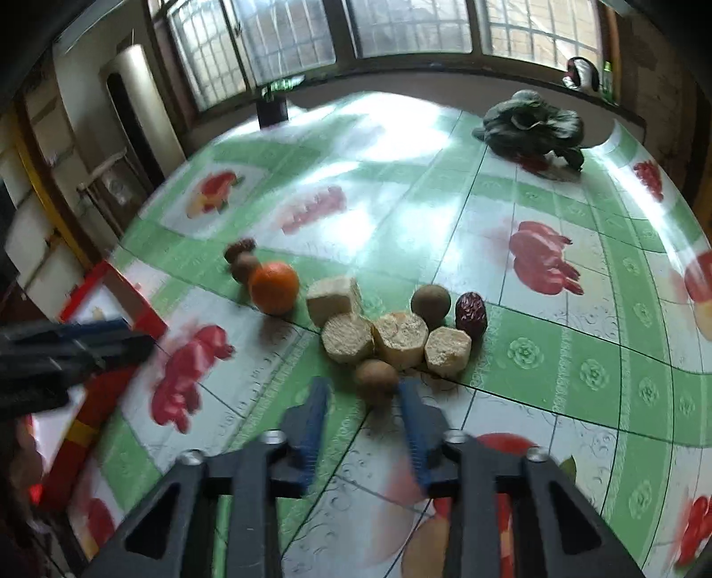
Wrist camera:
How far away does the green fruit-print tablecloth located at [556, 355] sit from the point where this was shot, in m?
0.131 m
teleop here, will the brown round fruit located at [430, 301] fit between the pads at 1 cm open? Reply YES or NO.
NO
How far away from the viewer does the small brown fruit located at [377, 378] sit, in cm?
12.6 cm
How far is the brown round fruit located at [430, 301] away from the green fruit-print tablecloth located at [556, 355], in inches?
3.4 in
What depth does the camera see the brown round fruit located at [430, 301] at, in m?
0.149 m
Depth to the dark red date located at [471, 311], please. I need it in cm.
14.3 cm
